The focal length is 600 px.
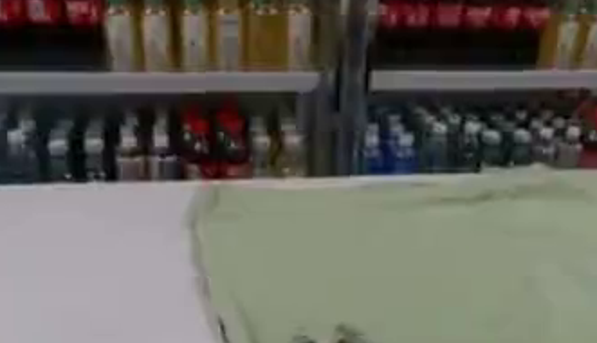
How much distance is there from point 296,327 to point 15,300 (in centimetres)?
18.9

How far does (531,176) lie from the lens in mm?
619

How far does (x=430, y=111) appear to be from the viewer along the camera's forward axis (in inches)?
61.21

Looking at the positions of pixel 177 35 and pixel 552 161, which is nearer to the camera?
pixel 177 35

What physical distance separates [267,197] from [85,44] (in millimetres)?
813

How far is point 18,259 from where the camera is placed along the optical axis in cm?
43.6

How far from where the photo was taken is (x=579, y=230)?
1.736ft

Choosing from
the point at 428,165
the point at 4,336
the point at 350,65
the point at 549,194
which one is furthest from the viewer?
the point at 428,165

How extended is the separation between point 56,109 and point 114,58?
11.68 inches

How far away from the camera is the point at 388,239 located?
0.49 m

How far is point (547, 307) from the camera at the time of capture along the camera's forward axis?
41.4 cm

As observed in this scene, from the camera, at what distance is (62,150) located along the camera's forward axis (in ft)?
4.07

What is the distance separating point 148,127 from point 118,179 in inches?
6.22

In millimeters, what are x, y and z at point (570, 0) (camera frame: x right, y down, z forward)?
(608, -378, 1357)

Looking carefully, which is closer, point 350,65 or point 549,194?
point 549,194

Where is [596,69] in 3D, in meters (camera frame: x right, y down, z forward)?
(0.700, -0.238, 1.420)

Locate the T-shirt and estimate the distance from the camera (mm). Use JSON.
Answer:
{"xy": [527, 280], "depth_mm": 446}

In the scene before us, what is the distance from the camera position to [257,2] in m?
1.24
